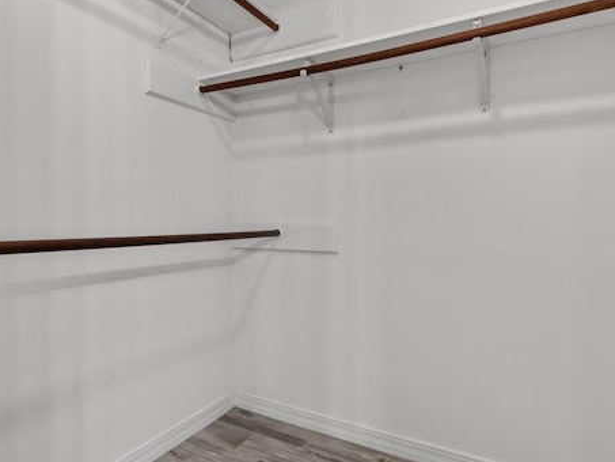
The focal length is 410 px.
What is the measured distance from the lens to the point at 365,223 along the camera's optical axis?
75.5 inches

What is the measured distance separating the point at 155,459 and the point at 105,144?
52.7 inches

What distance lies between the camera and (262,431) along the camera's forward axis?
197 cm

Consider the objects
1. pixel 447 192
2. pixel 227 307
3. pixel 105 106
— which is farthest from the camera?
pixel 227 307

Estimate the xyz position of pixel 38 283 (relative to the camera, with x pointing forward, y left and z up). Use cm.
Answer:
(127, 89, -17)

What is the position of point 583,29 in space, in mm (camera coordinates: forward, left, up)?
(1563, -961, 708)

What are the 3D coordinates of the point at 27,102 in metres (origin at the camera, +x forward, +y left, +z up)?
(1.25, 0.91, 0.42)

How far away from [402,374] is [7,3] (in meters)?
2.02

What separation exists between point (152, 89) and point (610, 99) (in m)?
1.72

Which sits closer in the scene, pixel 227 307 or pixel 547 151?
pixel 547 151

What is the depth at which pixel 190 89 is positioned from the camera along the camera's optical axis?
6.32 feet

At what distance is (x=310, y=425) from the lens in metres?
2.02

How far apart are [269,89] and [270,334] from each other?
1289 mm

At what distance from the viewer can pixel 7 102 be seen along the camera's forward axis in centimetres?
119

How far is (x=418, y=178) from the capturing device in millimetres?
1823

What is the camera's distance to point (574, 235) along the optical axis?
5.18ft

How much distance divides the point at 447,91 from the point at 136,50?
130cm

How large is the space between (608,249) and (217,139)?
5.68ft

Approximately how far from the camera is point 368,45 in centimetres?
162

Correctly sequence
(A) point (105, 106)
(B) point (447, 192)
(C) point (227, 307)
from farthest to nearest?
1. (C) point (227, 307)
2. (B) point (447, 192)
3. (A) point (105, 106)

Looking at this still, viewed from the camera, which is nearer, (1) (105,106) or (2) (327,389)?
(1) (105,106)

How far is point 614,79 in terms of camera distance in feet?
5.05
